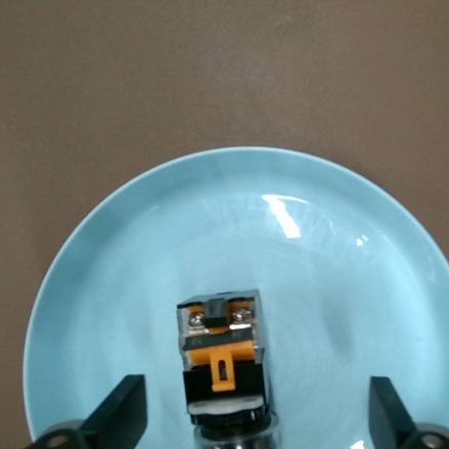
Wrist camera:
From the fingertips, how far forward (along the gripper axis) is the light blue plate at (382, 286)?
Estimated 1.6 cm.
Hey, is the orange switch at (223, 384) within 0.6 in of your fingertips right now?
nope
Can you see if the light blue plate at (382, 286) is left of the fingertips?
nope
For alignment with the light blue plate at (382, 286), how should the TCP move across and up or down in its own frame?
Move the gripper 5.5 cm right and 4.5 cm up.
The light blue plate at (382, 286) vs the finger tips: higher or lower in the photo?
The light blue plate at (382, 286) is higher in the photo.
